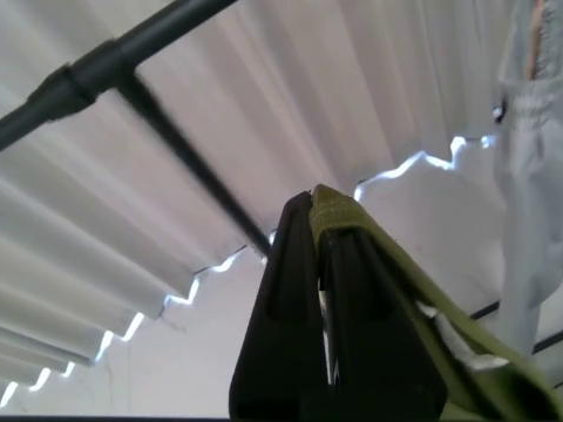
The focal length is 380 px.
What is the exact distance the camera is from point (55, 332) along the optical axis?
1471 mm

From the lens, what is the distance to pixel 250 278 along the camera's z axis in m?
1.483

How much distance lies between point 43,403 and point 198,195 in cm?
119.0

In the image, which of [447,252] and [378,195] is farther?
[378,195]

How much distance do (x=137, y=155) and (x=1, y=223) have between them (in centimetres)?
44.1

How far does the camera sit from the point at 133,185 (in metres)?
1.147

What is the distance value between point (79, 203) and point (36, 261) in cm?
26.2

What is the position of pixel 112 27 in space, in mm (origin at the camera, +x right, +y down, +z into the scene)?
(-380, -413, 843)

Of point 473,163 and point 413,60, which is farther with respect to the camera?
point 473,163

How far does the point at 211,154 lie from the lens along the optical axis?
1.164 meters

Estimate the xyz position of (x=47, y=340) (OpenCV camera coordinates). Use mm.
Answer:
(-917, 509, 1465)

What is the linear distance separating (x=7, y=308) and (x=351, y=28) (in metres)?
1.446

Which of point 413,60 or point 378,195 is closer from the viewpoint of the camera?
point 413,60

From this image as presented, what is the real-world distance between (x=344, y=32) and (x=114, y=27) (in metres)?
0.568

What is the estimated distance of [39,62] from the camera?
2.731ft

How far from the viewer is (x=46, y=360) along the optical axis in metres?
1.564

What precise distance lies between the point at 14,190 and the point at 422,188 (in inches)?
50.83

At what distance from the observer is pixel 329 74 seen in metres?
1.086

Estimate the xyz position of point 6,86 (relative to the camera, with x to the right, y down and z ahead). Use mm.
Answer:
(-623, -284, 848)

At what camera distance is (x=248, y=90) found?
105.0cm

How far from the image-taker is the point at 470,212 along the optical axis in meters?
1.262
